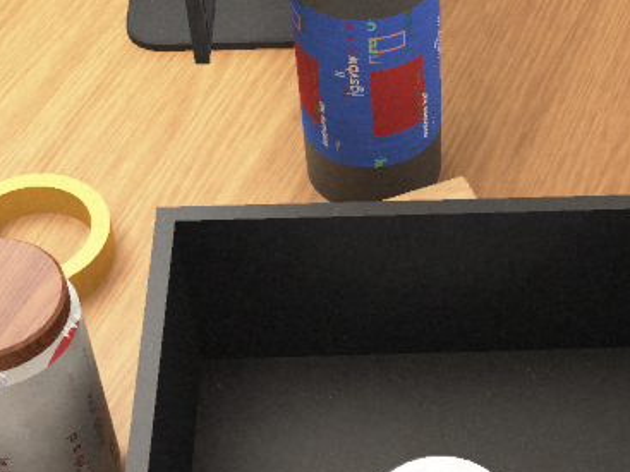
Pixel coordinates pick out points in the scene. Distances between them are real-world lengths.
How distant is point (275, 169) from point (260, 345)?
16.1 centimetres

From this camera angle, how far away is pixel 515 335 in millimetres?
930

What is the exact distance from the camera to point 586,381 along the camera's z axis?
920mm

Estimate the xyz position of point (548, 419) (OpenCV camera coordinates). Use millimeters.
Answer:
(132, 104, 904)

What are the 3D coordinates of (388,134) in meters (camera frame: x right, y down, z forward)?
(0.045, -0.061, 0.981)

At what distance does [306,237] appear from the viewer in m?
0.874

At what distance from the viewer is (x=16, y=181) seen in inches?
40.70

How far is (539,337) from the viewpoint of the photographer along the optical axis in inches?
36.62

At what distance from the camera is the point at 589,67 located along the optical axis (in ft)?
3.644

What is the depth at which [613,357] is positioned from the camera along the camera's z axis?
0.931 metres

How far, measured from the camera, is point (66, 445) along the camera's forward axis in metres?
0.833

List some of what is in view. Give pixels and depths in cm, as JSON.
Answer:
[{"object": "jar", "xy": [12, 383], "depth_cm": 78.3}]
